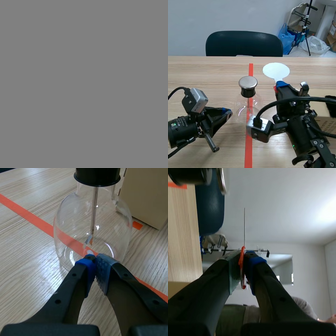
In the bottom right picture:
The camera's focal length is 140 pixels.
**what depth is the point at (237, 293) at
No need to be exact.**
It's roughly 230cm from the lens.

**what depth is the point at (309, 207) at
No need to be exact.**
It's roughly 144cm from the lens.

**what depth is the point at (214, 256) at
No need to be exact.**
It's roughly 249cm from the lens.

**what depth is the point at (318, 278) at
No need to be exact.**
It's roughly 240cm from the lens.

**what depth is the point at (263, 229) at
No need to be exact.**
It's roughly 201cm from the lens.

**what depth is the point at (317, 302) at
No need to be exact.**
It's roughly 232cm from the lens.

